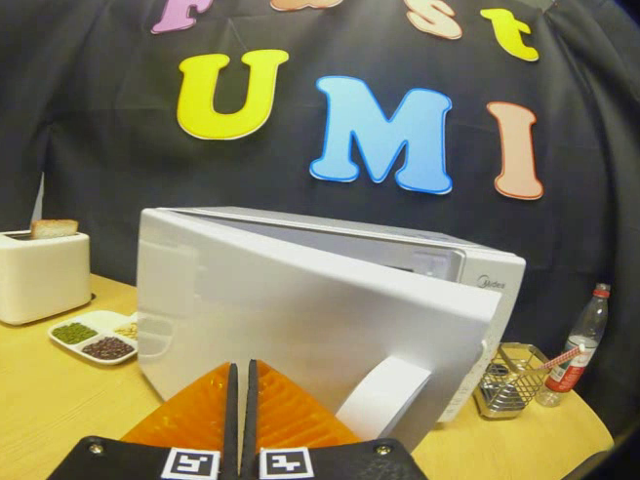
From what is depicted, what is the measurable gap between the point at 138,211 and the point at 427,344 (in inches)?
32.24

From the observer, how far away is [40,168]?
2.297 feet

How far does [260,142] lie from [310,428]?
730 millimetres

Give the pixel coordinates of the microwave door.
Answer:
(300, 314)

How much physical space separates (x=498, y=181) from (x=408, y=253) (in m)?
0.574

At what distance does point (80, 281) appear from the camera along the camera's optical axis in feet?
1.582

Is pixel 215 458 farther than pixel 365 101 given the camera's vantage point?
No

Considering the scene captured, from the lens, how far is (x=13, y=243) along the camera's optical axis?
0.329 m

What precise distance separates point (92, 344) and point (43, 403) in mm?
153

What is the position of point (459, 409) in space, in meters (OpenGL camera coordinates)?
(0.172, -0.214, -0.291)

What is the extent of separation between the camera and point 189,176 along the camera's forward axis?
0.736 metres

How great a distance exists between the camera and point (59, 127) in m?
0.715

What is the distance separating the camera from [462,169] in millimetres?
690

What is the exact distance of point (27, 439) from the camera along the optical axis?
0.141 metres

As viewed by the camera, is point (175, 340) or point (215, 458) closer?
point (215, 458)

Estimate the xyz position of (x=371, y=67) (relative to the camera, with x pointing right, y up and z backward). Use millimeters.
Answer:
(156, 495, -701)

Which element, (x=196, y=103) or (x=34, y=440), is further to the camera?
(x=196, y=103)

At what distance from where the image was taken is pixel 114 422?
224 millimetres
